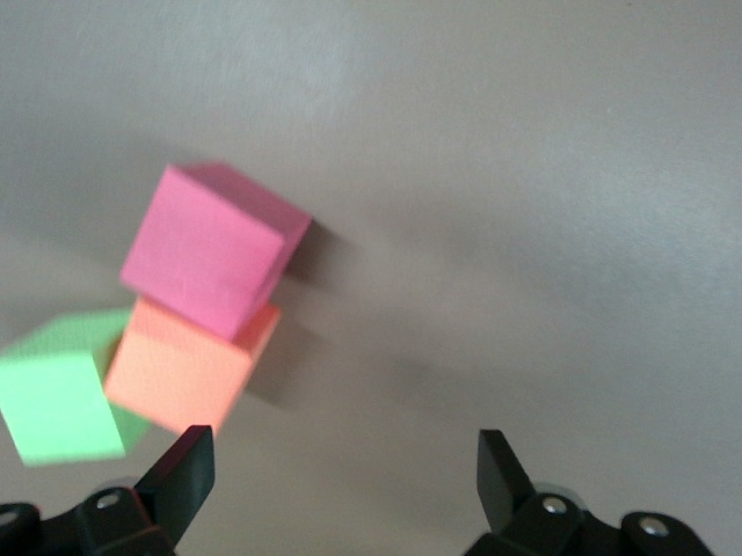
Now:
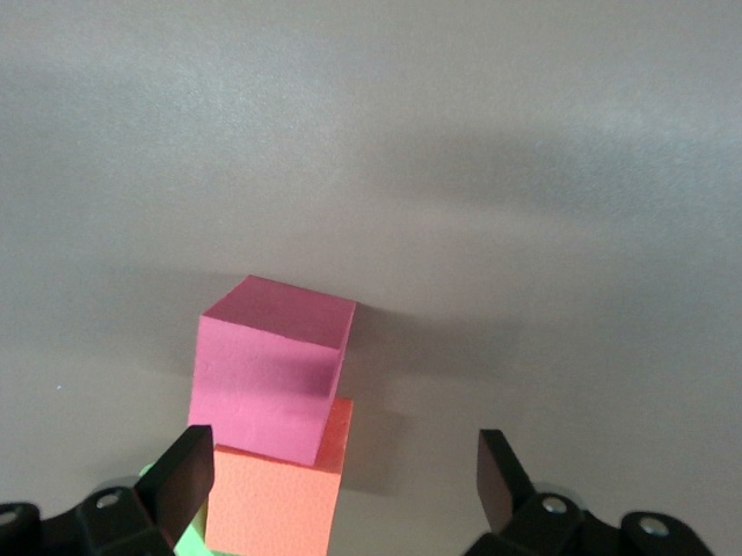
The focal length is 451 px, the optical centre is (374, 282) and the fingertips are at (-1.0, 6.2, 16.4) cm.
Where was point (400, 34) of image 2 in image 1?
out of view
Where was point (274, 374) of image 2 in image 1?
[220, 243]
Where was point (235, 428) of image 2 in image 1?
[168, 285]
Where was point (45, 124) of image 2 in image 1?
out of view
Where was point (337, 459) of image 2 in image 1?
[253, 346]
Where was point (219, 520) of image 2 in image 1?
[125, 370]
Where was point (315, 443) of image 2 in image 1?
[239, 319]
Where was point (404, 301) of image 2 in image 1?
[354, 230]
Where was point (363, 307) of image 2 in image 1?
[316, 224]
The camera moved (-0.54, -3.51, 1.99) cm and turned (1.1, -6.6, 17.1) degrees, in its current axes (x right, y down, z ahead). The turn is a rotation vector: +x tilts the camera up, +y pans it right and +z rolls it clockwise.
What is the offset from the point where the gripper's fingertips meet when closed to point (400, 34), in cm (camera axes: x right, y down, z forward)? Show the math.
Match in image 1: out of view, so can't triangulate
Depth by eye ≈ 20.1 cm
Right of the camera ≈ 1.2 cm
Down from the camera ≈ -11.2 cm
Offset = (right, down, depth) - fingertips = (1.2, -11.2, 20.1) - (-1.0, 6.2, 16.4) = (2.2, -17.4, 3.7) cm
Between the fingers? no
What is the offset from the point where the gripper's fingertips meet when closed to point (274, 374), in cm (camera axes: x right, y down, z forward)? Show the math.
Match in image 1: (220, 243)
Lens distortion: small
With the camera's turn undone = (220, 243) rotated by (-1.1, 6.6, -17.1) degrees = (272, 291)
Parallax in y = 291 - 374 = -83 px
Pixels from centre = 291 - 282 = 9 px
Depth = (focal length · move down - pixels from centre · move ahead) / parallax = (451 · (-3.51) - 9 · 1.99) / (-83) = (-1583.01 - 17.91) / (-83) = -1600.92 / (-83) = 19.3 cm
Right of the camera = (x - centre x) · depth / focal length = (274 - 374) · 19.3 / 451 = -4.3 cm
Down from the camera = (y - centre y) · depth / focal length = (374 - 282) · 19.3 / 451 = 3.9 cm
Offset = (right, down, depth) - fingertips = (-4.3, 3.9, 19.3) - (-1.0, 6.2, 16.4) = (-3.3, -2.3, 2.9) cm
Between the fingers? no
